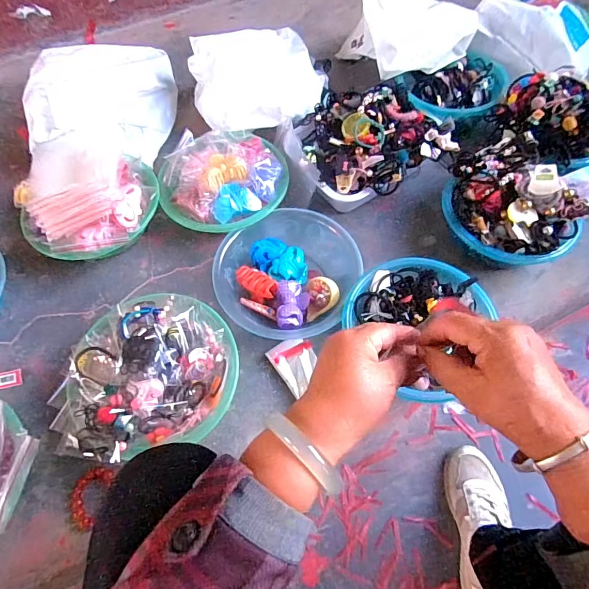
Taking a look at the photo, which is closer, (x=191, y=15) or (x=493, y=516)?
(x=493, y=516)

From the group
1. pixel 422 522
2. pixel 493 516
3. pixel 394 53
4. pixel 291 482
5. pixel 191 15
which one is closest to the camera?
pixel 291 482

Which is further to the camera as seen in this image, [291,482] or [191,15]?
[191,15]

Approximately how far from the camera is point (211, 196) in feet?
2.309

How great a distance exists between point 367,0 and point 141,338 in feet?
2.605

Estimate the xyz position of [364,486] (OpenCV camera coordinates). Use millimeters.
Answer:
(127, 350, 733)

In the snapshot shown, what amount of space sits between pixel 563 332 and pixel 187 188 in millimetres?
831

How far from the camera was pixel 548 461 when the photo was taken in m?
0.256

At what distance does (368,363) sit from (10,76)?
50.10 inches

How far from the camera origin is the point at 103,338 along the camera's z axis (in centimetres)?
58.8

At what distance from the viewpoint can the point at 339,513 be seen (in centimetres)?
71.6

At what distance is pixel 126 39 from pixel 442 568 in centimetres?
143.9

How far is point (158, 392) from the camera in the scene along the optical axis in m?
0.556

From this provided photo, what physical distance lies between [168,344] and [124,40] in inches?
39.37

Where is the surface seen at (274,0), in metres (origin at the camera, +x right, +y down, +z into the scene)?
(-0.061, -0.898, 1.230)

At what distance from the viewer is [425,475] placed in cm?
73.9

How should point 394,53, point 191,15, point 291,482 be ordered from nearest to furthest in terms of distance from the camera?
point 291,482
point 394,53
point 191,15

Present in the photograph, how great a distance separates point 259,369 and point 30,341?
1.310ft

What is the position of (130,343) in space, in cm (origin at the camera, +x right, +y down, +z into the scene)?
(-22.9, 6.8, 56.3)

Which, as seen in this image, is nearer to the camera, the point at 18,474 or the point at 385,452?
the point at 18,474

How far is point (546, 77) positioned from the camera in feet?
2.414

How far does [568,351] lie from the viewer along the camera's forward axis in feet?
2.788

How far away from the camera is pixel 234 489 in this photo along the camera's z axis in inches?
10.31
